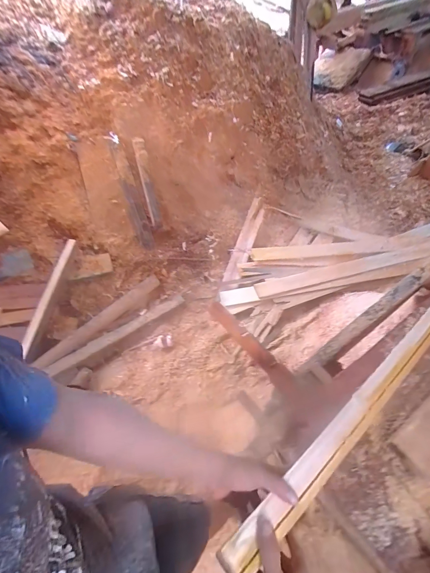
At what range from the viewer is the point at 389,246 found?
181.1cm

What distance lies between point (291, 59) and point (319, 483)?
8.168 ft

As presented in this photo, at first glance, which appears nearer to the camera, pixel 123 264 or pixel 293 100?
pixel 123 264

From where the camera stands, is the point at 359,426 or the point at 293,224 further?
the point at 293,224

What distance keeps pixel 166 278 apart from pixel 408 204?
181.1 centimetres

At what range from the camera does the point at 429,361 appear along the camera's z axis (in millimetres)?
849

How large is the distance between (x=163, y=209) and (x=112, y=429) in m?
1.539

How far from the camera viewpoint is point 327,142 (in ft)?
6.903

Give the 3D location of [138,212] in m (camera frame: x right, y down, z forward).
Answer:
(-0.458, -0.443, 1.744)

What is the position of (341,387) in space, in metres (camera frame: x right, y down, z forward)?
(0.336, 0.269, 0.780)

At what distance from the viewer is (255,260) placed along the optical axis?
1755 millimetres

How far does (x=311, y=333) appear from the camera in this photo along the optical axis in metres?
1.511

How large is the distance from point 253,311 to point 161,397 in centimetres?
63.6

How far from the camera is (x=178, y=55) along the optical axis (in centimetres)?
178.7

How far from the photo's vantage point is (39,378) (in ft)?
1.065

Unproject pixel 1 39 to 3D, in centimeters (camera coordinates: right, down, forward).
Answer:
(-127.8, -148.2, 175.3)

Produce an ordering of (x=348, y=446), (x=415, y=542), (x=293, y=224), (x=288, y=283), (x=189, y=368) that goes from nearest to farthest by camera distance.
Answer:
(x=348, y=446), (x=415, y=542), (x=189, y=368), (x=288, y=283), (x=293, y=224)

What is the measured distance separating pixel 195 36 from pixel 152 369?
2201 millimetres

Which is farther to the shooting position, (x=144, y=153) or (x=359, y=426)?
(x=144, y=153)

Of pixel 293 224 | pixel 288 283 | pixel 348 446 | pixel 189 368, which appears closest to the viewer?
pixel 348 446

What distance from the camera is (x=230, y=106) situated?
1.879 m

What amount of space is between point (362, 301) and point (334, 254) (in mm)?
368

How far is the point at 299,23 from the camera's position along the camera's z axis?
2035 millimetres
